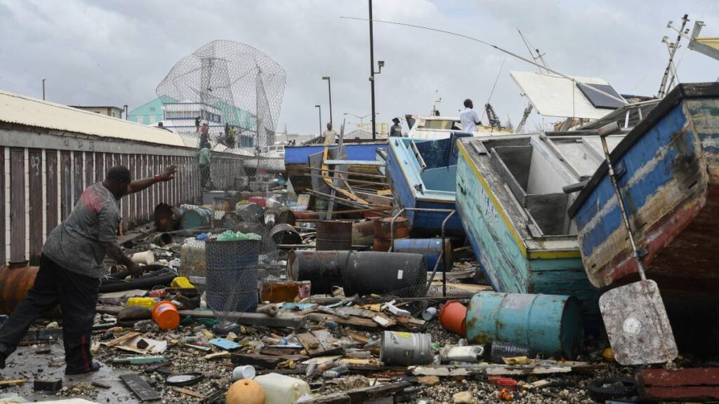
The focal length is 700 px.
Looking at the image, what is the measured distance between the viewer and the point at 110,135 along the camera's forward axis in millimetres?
15398

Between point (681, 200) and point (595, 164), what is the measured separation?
11.0ft

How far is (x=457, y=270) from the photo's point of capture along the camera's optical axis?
9.83 meters

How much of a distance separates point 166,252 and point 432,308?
6.13 meters

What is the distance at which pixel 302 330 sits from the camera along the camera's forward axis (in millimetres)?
6574

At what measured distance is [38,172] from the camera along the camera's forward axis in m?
10.4

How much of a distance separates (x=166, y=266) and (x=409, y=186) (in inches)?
164

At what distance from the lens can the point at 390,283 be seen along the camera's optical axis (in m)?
7.79

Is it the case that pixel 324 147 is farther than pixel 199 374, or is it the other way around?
pixel 324 147

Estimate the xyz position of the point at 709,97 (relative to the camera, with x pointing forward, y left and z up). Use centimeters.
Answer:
(417, -208, 62)

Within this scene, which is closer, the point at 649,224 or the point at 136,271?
the point at 649,224

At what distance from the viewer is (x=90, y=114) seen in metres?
16.5

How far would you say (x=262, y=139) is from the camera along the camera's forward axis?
13031 mm

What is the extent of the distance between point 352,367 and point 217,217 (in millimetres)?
7590

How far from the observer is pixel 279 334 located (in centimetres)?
659

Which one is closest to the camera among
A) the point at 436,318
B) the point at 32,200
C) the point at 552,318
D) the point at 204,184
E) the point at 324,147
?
the point at 552,318

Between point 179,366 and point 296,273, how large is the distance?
2.78 m

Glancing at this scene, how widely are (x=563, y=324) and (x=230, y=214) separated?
783 centimetres

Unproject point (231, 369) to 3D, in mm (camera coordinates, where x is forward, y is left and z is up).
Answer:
(5559, 1017, -1328)

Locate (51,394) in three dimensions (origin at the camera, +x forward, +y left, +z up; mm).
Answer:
(4914, 2159, -1352)

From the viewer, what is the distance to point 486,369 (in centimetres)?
516

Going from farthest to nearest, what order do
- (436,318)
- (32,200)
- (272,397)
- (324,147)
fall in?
(324,147), (32,200), (436,318), (272,397)

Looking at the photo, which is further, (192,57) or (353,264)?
(192,57)
